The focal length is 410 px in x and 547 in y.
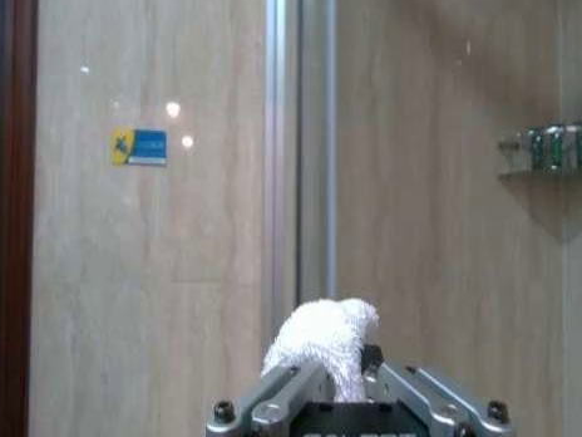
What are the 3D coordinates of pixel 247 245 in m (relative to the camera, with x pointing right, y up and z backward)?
(-0.101, -0.048, -1.007)

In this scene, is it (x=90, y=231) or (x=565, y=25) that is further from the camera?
(x=565, y=25)

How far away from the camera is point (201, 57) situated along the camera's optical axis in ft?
3.34

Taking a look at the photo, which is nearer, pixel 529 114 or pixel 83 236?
pixel 83 236

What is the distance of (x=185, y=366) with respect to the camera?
0.98 metres

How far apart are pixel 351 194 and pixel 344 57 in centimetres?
26.7

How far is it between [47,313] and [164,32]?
549 millimetres

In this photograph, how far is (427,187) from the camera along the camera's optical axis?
107.7 centimetres

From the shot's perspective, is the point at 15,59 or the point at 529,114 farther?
the point at 529,114

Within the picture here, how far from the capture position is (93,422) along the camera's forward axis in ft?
3.13

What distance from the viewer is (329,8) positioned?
59.2cm

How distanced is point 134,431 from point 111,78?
0.61m

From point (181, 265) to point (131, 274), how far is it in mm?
111

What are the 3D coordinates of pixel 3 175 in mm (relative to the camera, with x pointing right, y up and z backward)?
(-620, 70, -945)

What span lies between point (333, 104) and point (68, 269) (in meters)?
0.71

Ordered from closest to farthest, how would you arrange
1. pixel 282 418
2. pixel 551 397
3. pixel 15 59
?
pixel 282 418, pixel 15 59, pixel 551 397

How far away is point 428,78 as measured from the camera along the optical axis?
1091 mm

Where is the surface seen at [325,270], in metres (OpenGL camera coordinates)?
(0.049, -0.053, -0.567)

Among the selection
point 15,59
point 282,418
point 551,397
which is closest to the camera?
point 282,418

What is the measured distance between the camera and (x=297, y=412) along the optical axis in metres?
0.15

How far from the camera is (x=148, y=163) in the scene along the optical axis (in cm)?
99.2

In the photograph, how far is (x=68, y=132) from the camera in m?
0.98

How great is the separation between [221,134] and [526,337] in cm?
91.7
